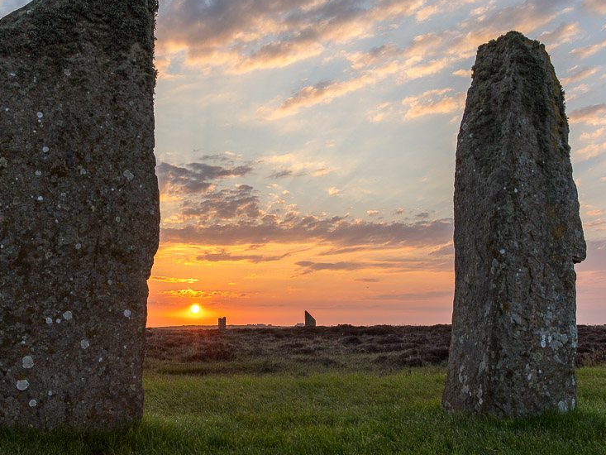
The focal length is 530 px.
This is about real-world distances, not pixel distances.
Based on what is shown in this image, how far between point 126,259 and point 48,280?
36.7 inches

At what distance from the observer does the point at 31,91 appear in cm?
638

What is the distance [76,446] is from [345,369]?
11.9m

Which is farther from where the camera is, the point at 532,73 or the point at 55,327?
the point at 532,73

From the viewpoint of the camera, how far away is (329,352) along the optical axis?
67.3ft

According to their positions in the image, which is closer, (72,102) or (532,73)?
(72,102)

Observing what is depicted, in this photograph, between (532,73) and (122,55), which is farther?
(532,73)

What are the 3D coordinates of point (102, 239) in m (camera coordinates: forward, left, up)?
(6.31, 2.45, -0.15)

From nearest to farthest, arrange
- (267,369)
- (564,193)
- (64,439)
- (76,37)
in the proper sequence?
(64,439) → (76,37) → (564,193) → (267,369)

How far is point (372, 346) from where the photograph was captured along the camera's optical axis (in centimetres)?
2244

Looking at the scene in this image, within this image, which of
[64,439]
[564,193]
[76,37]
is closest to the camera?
[64,439]

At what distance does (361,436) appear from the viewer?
630 cm

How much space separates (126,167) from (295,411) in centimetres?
485

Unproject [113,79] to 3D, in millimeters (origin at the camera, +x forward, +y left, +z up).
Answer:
(6831, 2529, 1971)

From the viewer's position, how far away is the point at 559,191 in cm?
866

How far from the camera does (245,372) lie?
51.6 ft

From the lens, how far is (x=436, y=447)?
600 cm

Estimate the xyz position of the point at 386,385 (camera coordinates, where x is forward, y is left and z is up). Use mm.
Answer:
(12774, -1939, -3714)

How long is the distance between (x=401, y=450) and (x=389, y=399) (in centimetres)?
549

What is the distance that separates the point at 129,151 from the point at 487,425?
581cm

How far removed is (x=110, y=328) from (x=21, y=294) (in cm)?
107

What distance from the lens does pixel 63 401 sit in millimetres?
5866

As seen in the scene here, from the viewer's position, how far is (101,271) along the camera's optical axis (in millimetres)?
6260
